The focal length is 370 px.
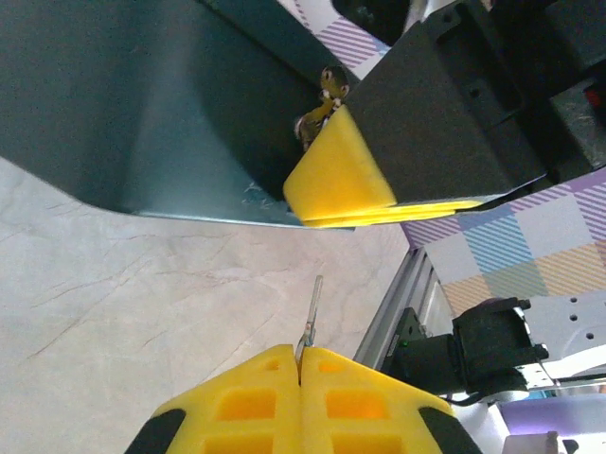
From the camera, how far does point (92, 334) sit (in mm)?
178

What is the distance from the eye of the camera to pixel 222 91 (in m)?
0.105

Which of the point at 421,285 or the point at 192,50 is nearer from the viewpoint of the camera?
the point at 192,50

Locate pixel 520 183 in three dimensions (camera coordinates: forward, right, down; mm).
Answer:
(114, 69, -14)

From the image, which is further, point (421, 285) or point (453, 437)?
point (421, 285)

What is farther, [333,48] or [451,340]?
[333,48]

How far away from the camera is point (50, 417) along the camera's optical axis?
15.3cm

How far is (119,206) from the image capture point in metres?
0.095

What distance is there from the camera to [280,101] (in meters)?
0.126

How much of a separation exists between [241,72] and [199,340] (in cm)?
17.0

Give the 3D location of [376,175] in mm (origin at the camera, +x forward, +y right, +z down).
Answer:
(112, 24, -16)

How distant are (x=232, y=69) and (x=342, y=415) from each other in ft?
0.304

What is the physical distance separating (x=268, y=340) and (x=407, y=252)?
40.5 centimetres

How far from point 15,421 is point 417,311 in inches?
19.77

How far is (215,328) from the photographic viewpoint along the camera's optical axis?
0.240 meters

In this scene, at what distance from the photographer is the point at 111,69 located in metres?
0.089

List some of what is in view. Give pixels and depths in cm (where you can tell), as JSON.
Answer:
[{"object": "dark blue case", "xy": [142, 113], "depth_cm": 9.0}, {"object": "key", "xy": [311, 307]}, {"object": "toy animal", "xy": [325, 95], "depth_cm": 14.0}, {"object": "desk", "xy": [133, 303], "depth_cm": 20.1}]

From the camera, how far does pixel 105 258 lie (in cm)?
19.7
